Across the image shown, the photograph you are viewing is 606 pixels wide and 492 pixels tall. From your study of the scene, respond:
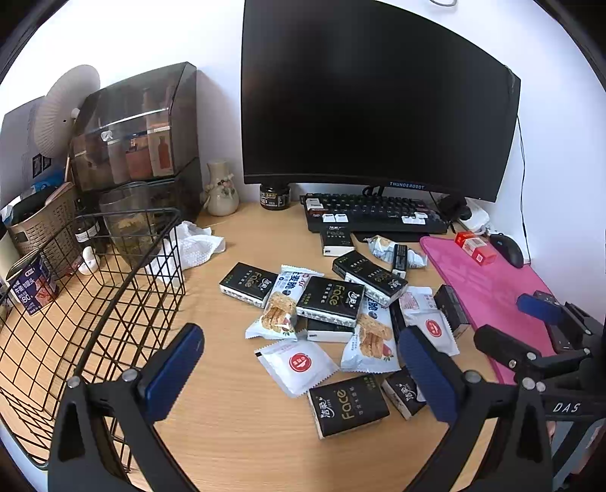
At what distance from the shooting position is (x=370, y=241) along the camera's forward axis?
0.348 m

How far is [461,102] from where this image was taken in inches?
10.33

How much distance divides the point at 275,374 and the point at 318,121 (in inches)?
12.61

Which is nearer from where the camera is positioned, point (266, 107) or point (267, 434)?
point (267, 434)

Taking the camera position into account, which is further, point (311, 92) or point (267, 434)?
point (311, 92)

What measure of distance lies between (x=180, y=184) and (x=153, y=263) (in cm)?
14.0

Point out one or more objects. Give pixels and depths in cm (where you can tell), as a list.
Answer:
- vase (222, 189): 42.2 cm
- black wire basket (95, 303)
- monitor (375, 106): 27.4 cm

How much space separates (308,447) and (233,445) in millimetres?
64

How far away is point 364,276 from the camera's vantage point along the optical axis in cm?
25.4

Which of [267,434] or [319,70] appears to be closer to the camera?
[267,434]

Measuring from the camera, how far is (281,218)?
45.2cm

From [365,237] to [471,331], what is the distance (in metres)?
0.244

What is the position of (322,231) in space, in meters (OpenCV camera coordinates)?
(0.037, -0.043, 0.380)

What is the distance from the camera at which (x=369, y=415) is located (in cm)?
15.5

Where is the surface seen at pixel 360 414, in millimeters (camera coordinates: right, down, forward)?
(50, 130, 156)

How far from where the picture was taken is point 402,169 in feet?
1.123

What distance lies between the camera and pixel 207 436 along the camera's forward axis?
146 millimetres

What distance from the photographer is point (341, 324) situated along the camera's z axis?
224 millimetres
